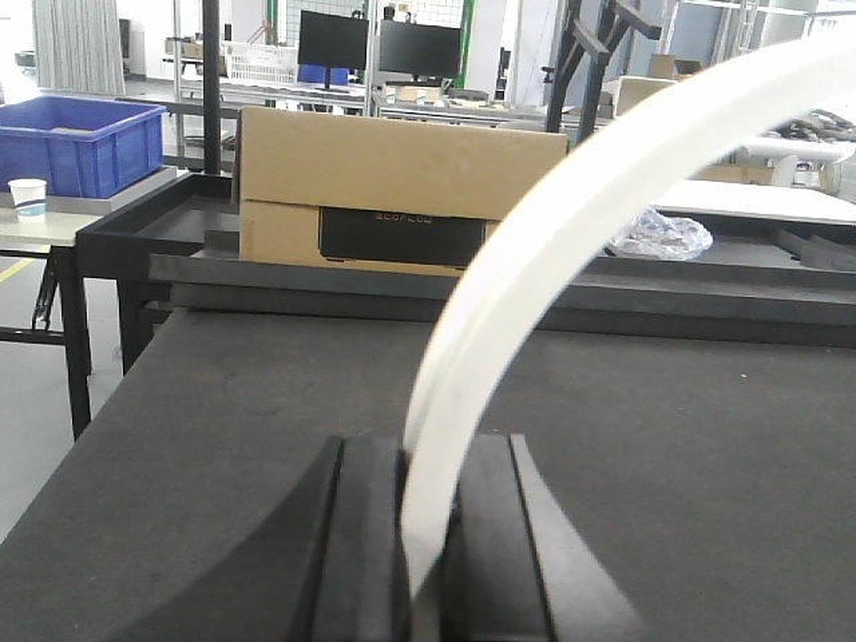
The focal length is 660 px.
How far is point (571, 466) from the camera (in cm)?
67.7
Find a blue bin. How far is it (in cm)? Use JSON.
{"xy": [75, 141], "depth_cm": 136.9}
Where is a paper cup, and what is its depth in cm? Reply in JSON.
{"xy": [28, 197], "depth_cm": 131.3}
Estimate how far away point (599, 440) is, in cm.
72.6
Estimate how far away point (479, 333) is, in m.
0.08
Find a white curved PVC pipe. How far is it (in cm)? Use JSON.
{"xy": [563, 228], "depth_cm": 8.0}
